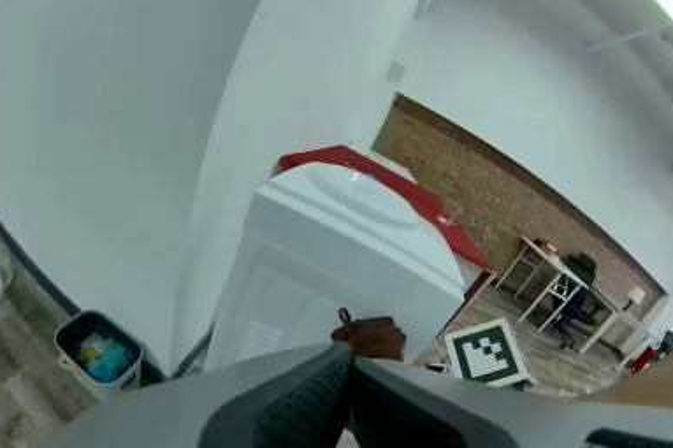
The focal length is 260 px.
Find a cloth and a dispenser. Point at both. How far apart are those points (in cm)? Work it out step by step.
Cloth: at (375, 338), depth ≈ 30.9 cm
Dispenser: at (313, 253), depth ≈ 29.3 cm
Gap in the image plane ≈ 12.7 cm
Depth gap = 30.9 − 29.3 = 1.6 cm
Total distance = √(gap in the image plane² + depth gap²) = √(12.7² + 1.6²) = 12.8 cm
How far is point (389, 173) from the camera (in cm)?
165.5
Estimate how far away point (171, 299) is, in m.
0.530
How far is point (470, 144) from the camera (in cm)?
260.9
